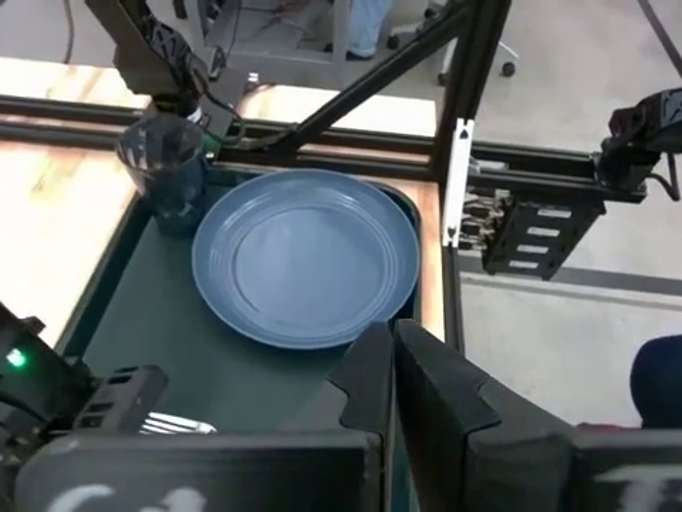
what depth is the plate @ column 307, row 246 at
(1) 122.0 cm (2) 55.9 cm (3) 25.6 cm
2
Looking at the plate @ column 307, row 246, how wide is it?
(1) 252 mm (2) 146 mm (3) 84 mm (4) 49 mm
1
